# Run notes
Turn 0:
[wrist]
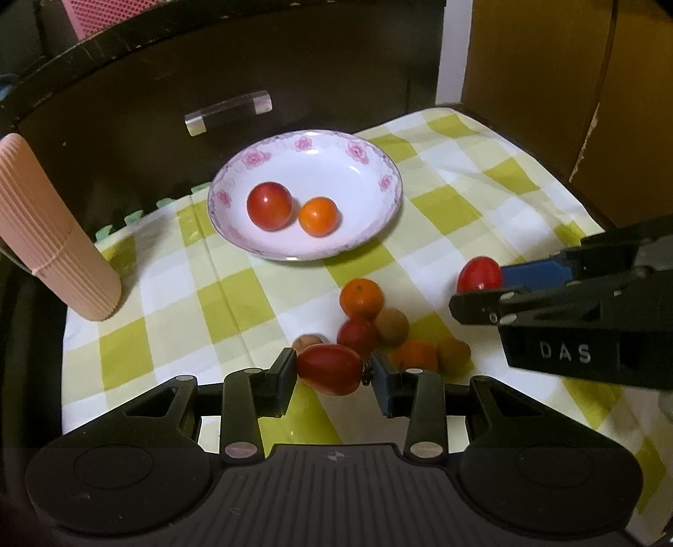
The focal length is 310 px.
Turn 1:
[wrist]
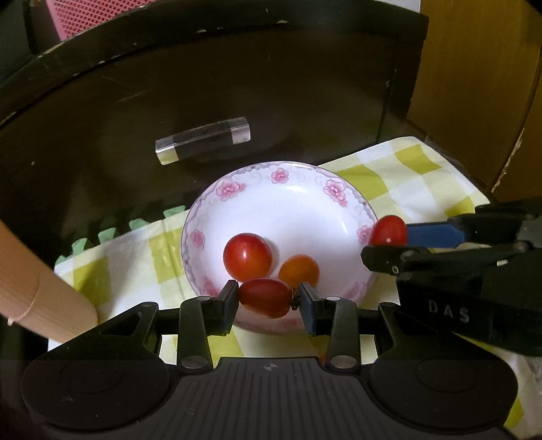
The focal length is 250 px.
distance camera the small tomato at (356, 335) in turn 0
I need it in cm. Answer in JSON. {"result_cm": 21.5}
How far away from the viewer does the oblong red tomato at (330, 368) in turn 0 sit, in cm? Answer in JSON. {"result_cm": 14.3}
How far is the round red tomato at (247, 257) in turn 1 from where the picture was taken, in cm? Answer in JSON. {"result_cm": 20.3}
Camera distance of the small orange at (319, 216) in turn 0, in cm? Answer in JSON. {"result_cm": 26.4}
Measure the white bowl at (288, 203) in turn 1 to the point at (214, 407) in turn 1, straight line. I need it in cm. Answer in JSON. {"result_cm": 24.4}
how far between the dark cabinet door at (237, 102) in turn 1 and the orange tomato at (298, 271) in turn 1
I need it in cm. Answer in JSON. {"result_cm": 16.6}
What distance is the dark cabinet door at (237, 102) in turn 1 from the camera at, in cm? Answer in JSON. {"result_cm": 22.0}
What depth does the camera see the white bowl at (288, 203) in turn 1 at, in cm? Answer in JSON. {"result_cm": 27.6}
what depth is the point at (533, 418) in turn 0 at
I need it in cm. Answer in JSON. {"result_cm": 6.5}
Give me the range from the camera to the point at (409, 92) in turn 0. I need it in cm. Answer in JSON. {"result_cm": 35.3}
